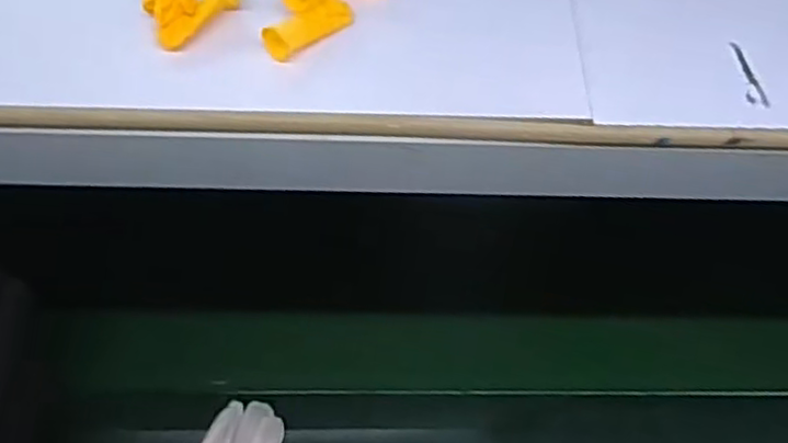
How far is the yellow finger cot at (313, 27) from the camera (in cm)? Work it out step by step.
Endpoints: (265, 49), (351, 9)
Actual span ≈ 5.7 cm
Apparent span = √((351 - 265)² + (49 - 9)²) = 95 px
Focal length ≈ 730 px
Distance from the camera = focal length · actual span / apparent span = 730 · 5.7 / 95 = 43.8 cm
